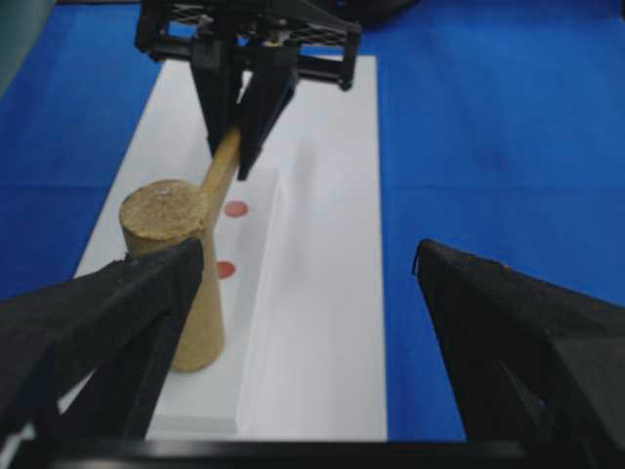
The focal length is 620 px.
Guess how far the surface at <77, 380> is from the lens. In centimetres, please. 9.8 cm
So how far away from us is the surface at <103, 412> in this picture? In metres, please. 0.126 m
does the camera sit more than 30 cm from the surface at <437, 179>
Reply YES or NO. YES
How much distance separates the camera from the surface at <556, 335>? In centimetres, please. 9.4 cm
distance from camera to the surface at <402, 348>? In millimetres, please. 404 mm
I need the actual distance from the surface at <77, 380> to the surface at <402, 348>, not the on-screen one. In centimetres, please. 32.7 cm
